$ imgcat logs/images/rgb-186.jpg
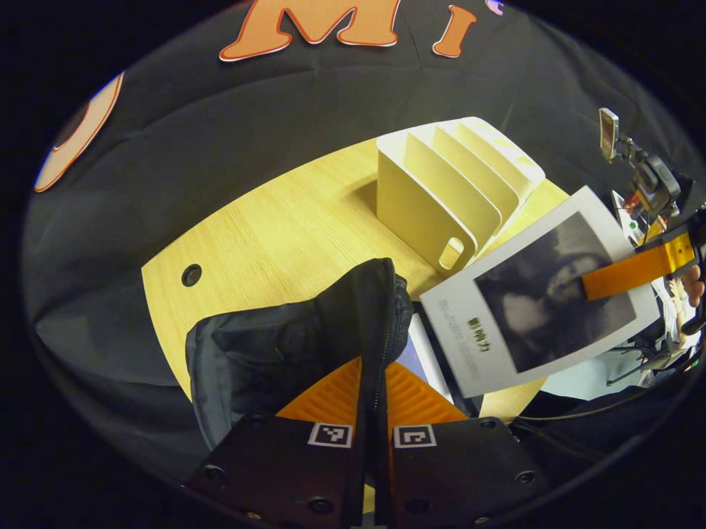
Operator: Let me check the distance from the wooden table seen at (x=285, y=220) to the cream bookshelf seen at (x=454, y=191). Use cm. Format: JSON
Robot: {"estimate_cm": 35.6}
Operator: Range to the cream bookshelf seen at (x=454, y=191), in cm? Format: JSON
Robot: {"estimate_cm": 36.4}
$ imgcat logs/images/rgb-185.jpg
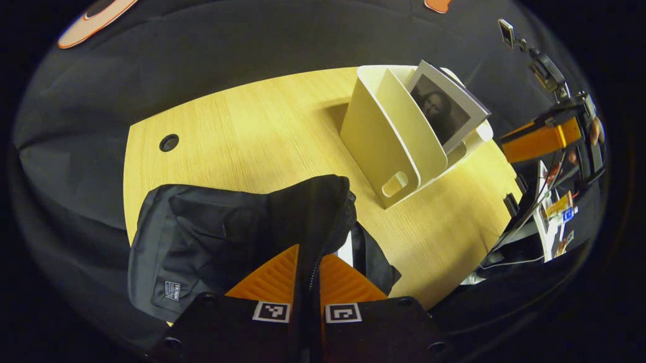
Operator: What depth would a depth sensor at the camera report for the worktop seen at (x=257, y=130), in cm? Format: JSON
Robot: {"estimate_cm": 45.0}
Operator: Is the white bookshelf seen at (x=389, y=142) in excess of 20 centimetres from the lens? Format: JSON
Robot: {"estimate": true}
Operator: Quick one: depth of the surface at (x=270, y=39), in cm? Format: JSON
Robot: {"estimate_cm": 34.8}
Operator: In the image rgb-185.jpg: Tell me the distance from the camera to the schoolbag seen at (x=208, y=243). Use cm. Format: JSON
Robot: {"estimate_cm": 24.2}
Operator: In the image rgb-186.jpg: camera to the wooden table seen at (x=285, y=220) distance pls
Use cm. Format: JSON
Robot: {"estimate_cm": 50.4}
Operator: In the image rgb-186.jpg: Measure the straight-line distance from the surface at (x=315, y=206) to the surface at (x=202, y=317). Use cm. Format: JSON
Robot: {"estimate_cm": 36.7}
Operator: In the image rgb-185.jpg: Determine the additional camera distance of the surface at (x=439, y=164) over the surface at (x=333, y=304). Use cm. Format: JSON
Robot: {"estimate_cm": 25.9}
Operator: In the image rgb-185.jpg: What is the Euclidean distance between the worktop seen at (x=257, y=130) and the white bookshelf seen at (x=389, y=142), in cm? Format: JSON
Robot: {"estimate_cm": 30.9}
